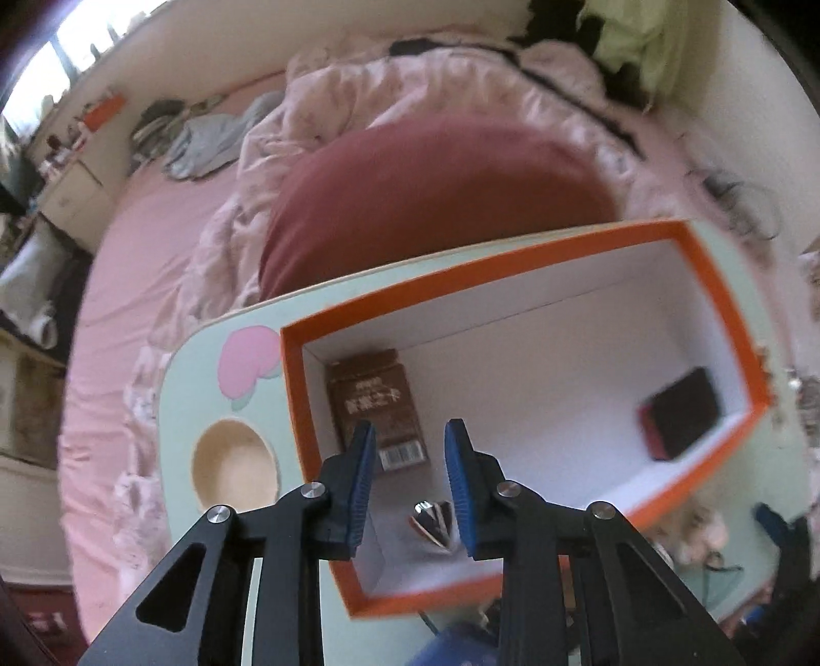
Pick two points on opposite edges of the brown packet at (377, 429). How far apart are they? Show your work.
True size: about 5.9 cm
Opposite edges: (358, 354), (389, 472)
Size in the image = sqrt((389 - 358)^2 + (472 - 354)^2) = 122 px
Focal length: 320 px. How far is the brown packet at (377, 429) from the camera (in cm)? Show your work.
Distance from the camera = focal length * true size / size in the image = 320 * 5.9 / 122 = 15.5 cm
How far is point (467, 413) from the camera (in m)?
0.157
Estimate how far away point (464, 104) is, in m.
0.347
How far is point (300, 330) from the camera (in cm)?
12.6
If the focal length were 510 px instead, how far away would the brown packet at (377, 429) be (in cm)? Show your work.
Distance from the camera = focal length * true size / size in the image = 510 * 5.9 / 122 = 24.7 cm
